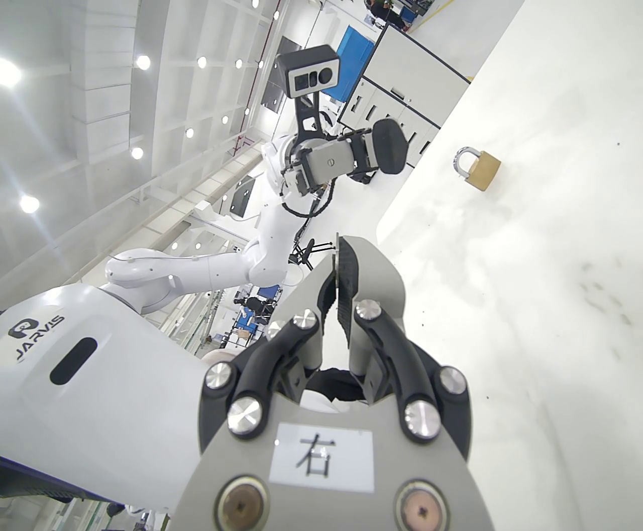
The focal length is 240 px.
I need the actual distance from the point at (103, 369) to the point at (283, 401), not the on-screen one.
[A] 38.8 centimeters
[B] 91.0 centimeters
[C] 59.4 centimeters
A
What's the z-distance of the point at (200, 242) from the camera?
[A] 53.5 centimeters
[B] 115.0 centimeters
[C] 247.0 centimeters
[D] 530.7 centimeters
D
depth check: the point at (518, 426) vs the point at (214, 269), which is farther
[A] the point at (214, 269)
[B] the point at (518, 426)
A
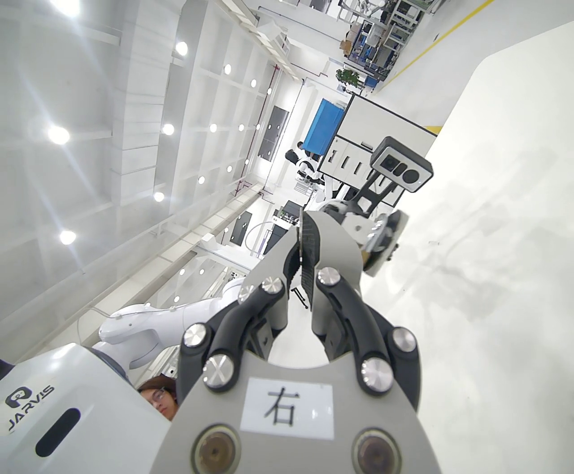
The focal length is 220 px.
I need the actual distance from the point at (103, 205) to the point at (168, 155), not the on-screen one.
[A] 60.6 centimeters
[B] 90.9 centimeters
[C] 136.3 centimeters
C
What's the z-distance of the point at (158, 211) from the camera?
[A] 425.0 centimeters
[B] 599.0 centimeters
A
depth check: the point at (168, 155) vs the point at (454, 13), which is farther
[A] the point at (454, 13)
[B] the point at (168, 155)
B
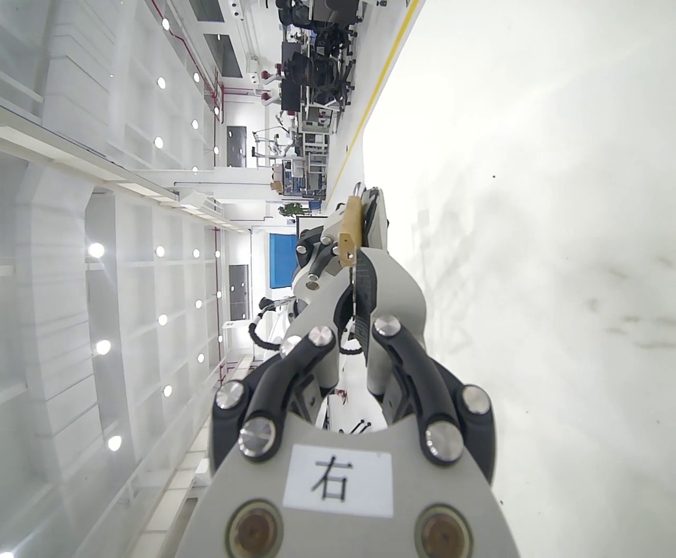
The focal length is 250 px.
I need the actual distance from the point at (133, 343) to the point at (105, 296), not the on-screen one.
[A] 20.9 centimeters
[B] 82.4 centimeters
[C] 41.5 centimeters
B
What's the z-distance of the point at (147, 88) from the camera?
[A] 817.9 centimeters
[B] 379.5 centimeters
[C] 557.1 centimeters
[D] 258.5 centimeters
B
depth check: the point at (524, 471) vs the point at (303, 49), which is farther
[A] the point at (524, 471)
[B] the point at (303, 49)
B
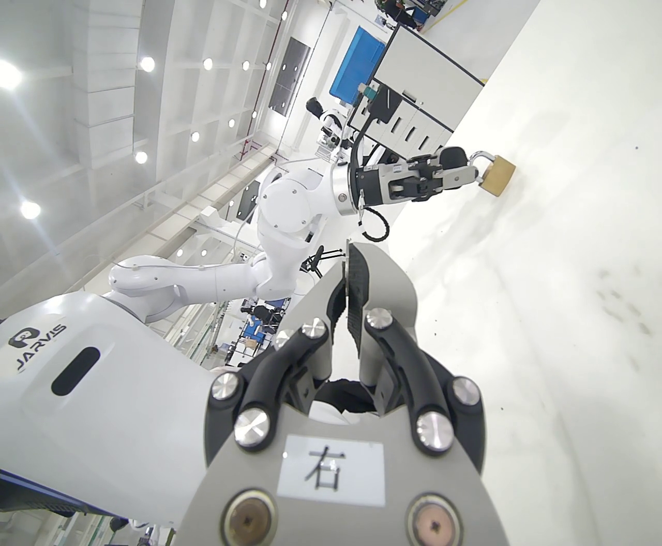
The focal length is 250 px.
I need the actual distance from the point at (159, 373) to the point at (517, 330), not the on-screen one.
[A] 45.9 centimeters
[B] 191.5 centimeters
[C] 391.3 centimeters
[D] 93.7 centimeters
A
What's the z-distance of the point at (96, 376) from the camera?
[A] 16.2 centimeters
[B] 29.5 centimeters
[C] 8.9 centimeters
B
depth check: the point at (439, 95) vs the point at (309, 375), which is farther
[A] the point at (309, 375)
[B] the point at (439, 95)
B
